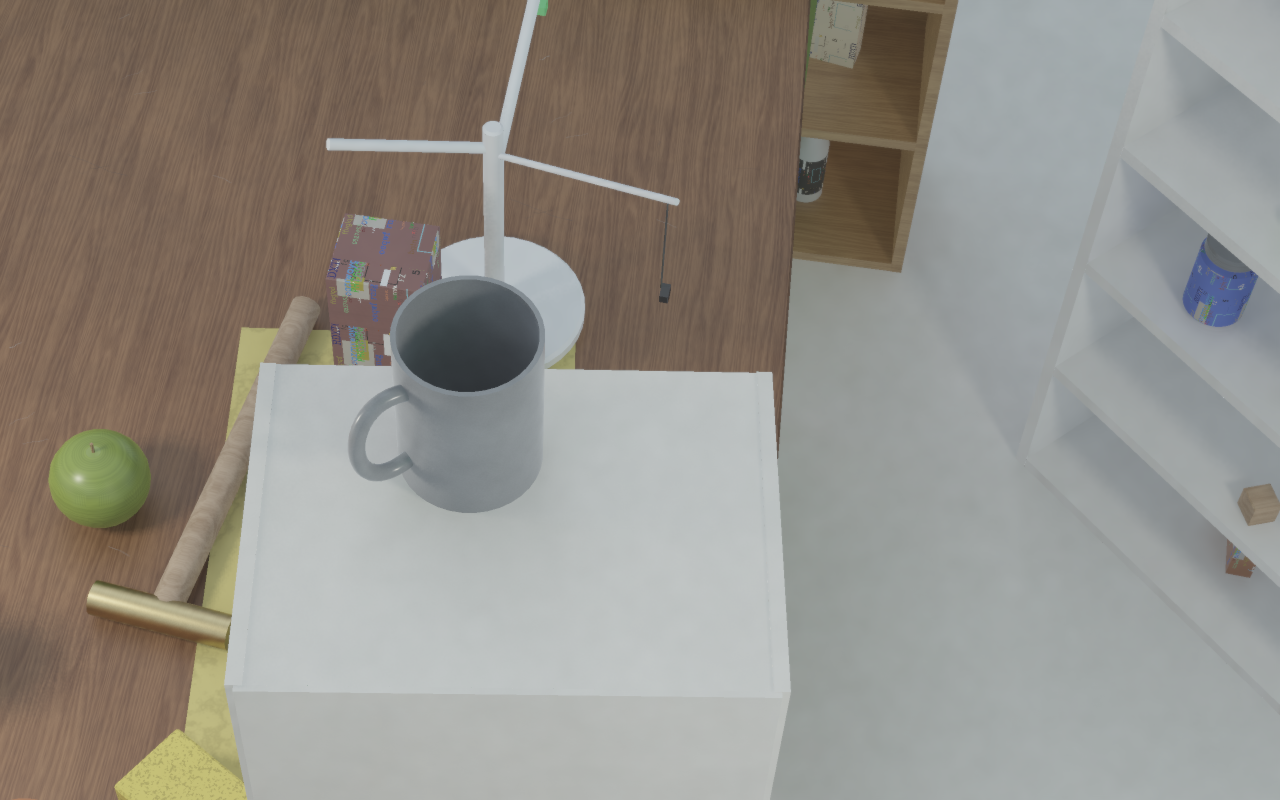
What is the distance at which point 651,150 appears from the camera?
203.9cm

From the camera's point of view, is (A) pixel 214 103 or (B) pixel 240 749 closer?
(B) pixel 240 749

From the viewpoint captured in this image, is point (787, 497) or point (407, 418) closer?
point (407, 418)

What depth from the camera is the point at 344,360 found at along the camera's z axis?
1742mm

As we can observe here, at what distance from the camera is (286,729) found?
1.265m

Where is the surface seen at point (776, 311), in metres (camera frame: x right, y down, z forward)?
(0.116, -0.075, 1.934)

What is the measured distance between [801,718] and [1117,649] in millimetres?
386

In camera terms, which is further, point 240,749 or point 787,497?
point 787,497

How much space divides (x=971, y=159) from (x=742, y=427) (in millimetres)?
1830

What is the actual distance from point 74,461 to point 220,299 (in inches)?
9.52

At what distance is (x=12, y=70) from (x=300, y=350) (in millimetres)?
436

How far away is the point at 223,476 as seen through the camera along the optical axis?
1775mm

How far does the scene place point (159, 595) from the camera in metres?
1.709

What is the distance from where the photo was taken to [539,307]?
190.6 centimetres

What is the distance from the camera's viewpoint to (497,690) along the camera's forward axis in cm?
123.8

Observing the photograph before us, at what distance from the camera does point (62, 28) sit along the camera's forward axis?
6.884ft

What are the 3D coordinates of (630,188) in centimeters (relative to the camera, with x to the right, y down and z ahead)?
(-0.7, -15.4, 165.6)

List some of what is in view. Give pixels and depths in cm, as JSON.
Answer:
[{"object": "hammer", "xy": [204, 521], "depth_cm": 174.9}]
